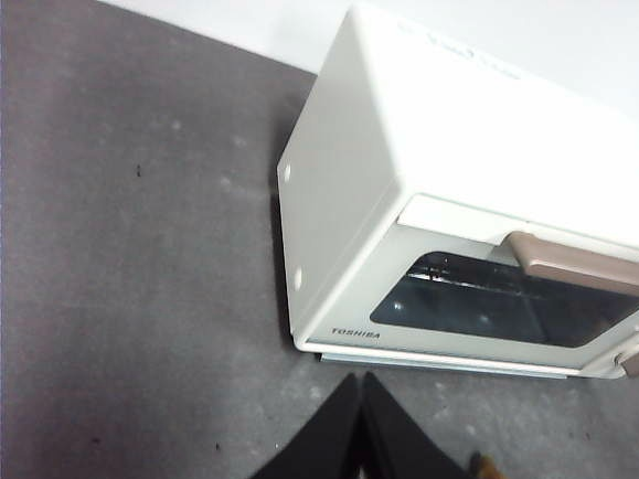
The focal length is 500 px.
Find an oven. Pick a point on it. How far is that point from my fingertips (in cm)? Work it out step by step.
Where the fingertips would meet: pixel (365, 385), depth ≈ 12.3 cm
Oven: pixel (464, 177), depth ≈ 27.9 cm
Forward = object depth − fingertip depth = 27.9 − 12.3 = 15.6 cm
Right of the fingertips ≈ 5.6 cm
Down from the fingertips ≈ -7.9 cm
Distance = √(forward² + right² + down²) = √(15.6² + 5.6² + (-7.9)²) = 18.4 cm
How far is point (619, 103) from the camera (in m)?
0.776
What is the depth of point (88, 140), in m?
0.456
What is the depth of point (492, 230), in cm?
29.8
